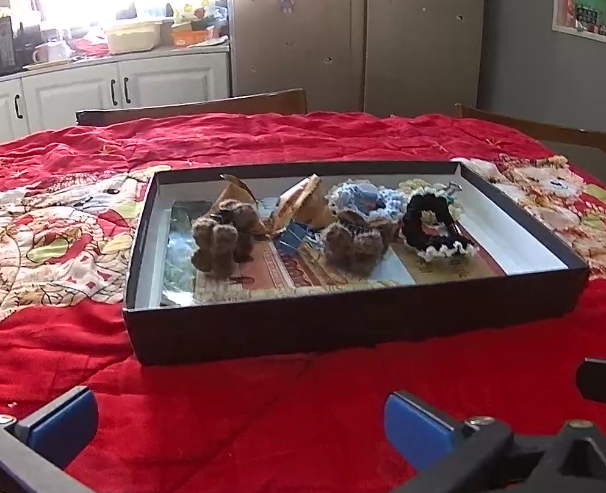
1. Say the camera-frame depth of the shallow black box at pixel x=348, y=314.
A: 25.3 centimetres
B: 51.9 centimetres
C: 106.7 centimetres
A: 25.3 centimetres
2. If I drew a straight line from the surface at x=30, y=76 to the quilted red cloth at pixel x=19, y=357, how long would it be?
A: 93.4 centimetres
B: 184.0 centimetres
B: 184.0 centimetres
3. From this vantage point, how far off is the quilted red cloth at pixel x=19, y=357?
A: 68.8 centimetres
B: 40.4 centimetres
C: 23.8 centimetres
C: 23.8 centimetres
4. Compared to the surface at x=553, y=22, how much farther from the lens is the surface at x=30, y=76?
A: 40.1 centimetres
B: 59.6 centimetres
A: 40.1 centimetres
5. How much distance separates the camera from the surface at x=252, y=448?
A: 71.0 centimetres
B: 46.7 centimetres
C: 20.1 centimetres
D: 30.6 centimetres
C: 20.1 centimetres
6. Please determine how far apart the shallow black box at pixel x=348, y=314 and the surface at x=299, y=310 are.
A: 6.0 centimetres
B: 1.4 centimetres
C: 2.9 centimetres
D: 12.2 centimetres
C: 2.9 centimetres
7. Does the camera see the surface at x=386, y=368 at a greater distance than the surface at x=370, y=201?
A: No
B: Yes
A: No
